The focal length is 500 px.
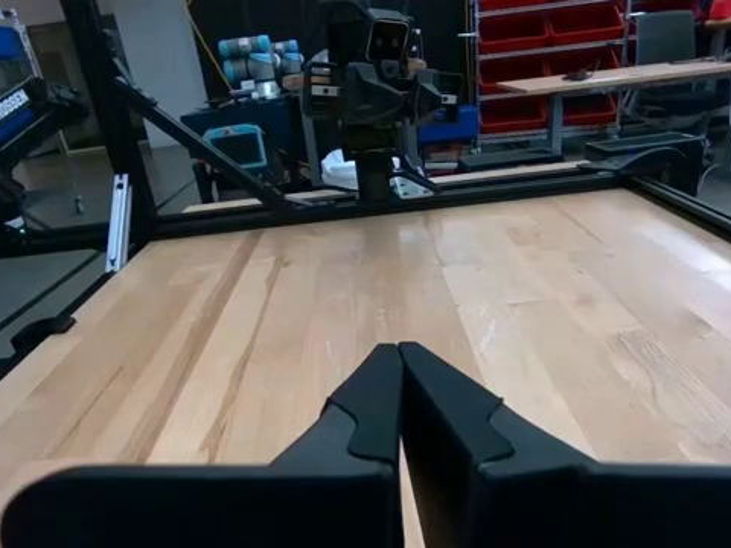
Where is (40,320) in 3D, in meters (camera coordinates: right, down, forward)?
(-0.350, 0.050, 0.516)

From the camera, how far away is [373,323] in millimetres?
449

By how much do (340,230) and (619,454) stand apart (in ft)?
1.556

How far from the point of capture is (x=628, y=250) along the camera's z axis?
531 millimetres

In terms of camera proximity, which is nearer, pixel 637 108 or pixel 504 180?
pixel 504 180

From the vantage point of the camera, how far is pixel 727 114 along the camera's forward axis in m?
3.497

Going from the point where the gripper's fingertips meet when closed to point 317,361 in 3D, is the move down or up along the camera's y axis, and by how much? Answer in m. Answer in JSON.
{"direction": "down", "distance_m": 0.053}

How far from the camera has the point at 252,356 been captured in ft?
1.375

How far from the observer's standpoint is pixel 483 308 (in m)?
0.453

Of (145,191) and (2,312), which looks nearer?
(145,191)

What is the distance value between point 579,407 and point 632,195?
478mm

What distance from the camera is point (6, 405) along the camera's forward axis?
39.1cm

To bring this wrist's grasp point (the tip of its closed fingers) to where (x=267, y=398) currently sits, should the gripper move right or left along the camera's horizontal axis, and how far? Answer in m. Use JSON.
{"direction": "left", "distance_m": 0.081}

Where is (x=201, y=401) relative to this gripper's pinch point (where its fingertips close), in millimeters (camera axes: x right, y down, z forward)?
(-132, 78, 261)

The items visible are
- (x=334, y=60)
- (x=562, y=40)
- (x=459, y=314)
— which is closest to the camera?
(x=459, y=314)

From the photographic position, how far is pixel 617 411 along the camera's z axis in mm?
315

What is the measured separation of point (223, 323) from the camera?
48.0 cm

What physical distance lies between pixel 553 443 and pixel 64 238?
0.862m

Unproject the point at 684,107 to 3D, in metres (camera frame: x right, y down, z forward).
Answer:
(2.216, -1.160, 3.470)

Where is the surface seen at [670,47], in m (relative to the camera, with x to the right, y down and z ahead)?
(2.154, -1.597, 3.522)

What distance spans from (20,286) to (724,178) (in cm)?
460.3

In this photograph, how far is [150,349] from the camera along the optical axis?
448 mm

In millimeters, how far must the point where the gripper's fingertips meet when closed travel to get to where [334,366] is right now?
292

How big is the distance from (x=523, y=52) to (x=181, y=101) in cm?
316.7

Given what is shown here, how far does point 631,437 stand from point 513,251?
29.2 centimetres

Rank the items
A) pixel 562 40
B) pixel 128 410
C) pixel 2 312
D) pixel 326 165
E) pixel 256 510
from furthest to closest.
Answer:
1. pixel 562 40
2. pixel 2 312
3. pixel 326 165
4. pixel 128 410
5. pixel 256 510

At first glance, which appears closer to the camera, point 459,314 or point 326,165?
point 459,314
